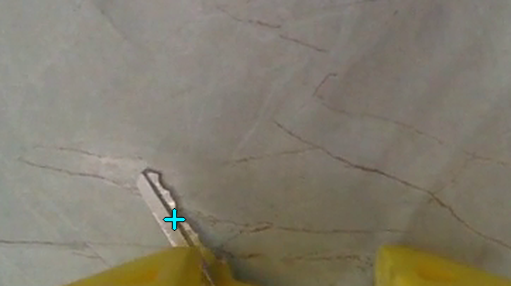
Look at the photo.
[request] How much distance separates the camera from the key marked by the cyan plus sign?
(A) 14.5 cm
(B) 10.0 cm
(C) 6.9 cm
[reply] B
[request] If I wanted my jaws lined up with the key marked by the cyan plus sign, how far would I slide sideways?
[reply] left 2.0 cm
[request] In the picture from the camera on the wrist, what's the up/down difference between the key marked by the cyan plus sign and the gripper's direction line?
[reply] up 0.4 cm
